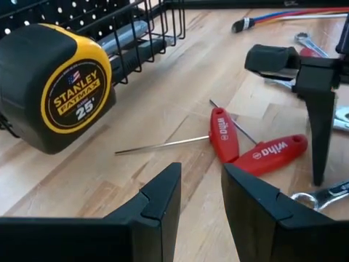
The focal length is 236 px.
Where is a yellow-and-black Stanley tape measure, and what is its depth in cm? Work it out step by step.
Location: (50, 87)
Opposite edges: (6, 118), (94, 41)
Apparent span = √((94 − 6)² + (118 − 41)²) = 117 px
Real span ≈ 8.2 cm
Depth = focal length × real span ÷ apparent span = 236 × 8.2 ÷ 117 = 16.5 cm
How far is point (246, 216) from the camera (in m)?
0.076
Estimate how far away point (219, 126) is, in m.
0.239
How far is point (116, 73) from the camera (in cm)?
29.4
